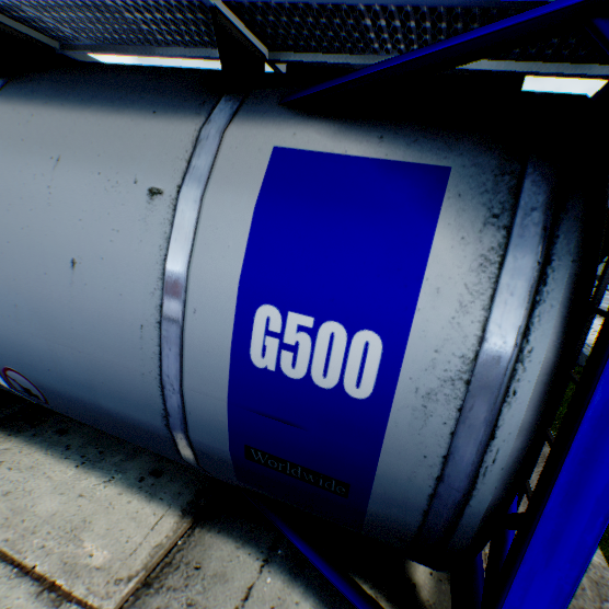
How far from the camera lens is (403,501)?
1511mm

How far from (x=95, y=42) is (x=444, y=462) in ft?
10.4

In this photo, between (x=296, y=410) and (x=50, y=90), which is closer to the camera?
(x=296, y=410)

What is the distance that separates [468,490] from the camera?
4.43ft

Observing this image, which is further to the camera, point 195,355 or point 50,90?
point 50,90

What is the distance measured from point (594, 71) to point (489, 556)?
8.14ft

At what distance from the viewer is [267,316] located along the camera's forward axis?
153cm

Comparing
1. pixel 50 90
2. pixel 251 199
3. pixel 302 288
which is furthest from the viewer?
pixel 50 90

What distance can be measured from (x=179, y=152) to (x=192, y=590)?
2.36 meters

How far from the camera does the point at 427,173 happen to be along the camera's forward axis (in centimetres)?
136

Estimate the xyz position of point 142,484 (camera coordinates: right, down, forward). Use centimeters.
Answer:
(-122, 137, 266)

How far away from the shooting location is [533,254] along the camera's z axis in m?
1.19

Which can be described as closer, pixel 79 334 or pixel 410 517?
pixel 410 517

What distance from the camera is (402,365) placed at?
4.42 ft

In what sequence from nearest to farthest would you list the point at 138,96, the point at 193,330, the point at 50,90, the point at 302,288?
the point at 302,288, the point at 193,330, the point at 138,96, the point at 50,90

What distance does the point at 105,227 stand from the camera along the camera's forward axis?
5.92 feet

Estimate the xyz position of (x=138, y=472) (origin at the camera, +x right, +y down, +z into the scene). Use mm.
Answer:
(-1300, 1327, 2773)

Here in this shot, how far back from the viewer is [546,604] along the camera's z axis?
4.18ft

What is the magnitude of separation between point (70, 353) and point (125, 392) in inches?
15.5

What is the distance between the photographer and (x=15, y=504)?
7.81ft

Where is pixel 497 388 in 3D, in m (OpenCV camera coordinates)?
(0.71, 0.31, 1.23)

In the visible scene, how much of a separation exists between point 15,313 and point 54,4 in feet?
5.50

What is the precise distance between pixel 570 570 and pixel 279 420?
126 cm
